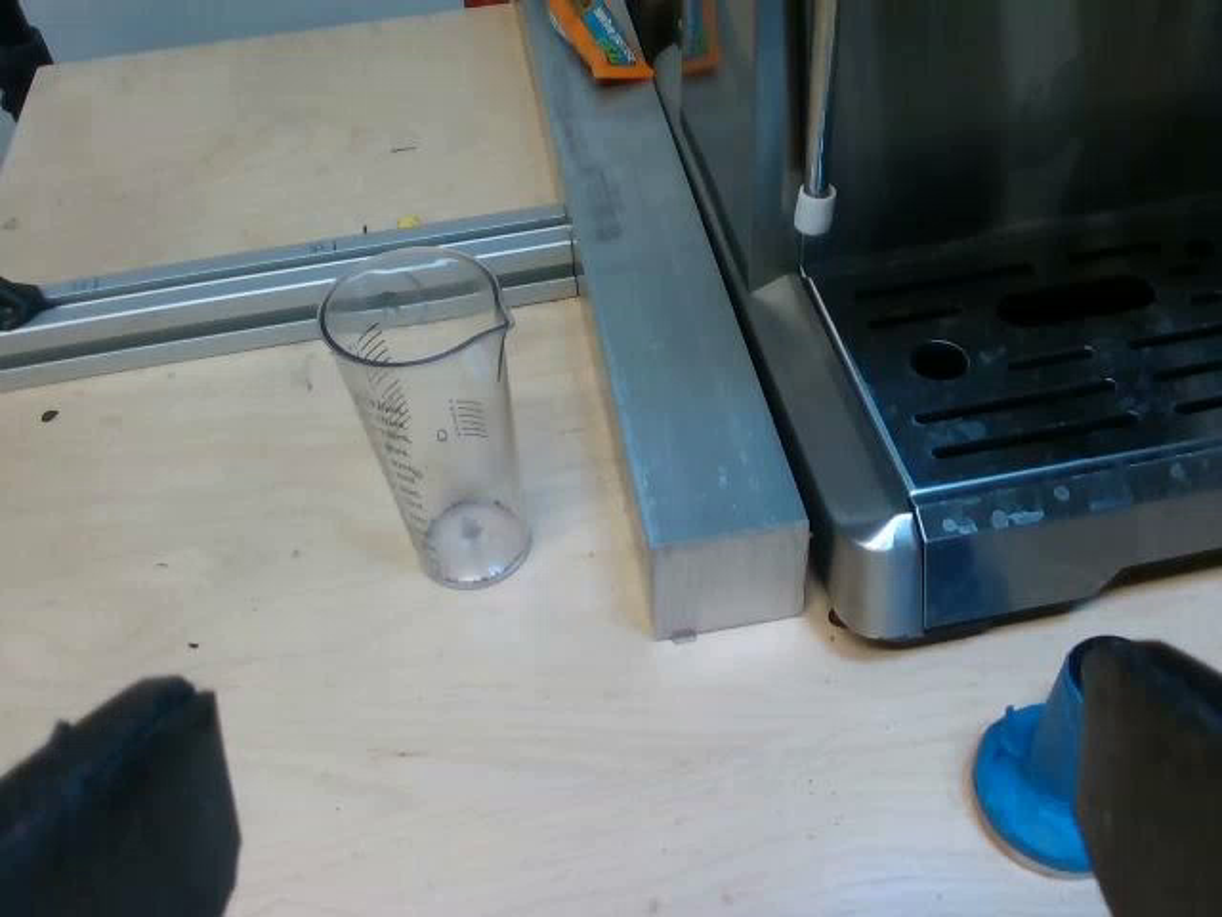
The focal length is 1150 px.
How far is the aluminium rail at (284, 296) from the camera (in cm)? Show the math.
Real size ≈ 4.0 cm
Edges: (276, 248), (292, 342)
Apparent size = √((292 - 276)² + (342 - 248)²) = 95 px
Distance = focal length · real size / apparent size = 1150 · 4.0 / 95 = 48.4 cm
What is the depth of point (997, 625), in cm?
38.6
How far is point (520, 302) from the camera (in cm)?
50.8
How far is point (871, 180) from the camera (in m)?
0.405
